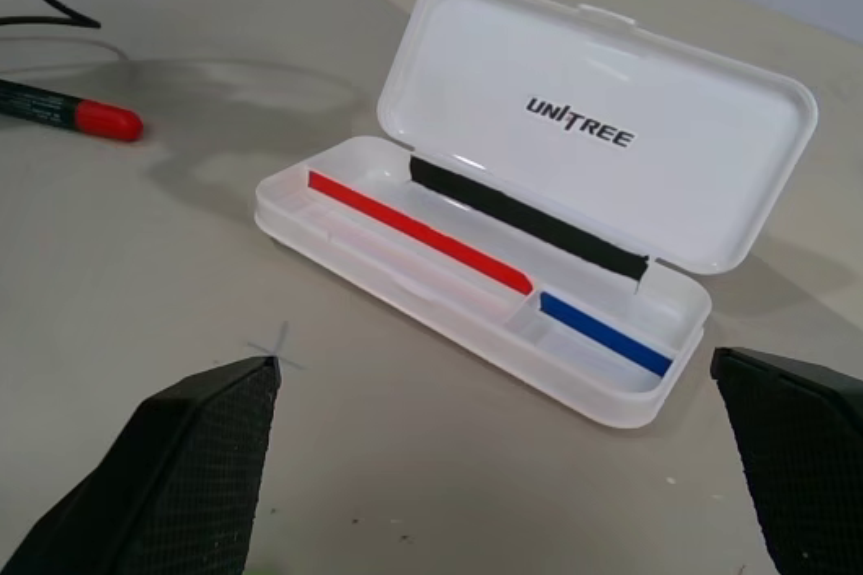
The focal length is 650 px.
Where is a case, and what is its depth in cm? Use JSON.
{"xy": [648, 149], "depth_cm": 27.4}
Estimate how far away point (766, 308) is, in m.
0.291
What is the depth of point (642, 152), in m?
0.275
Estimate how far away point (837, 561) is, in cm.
7.1
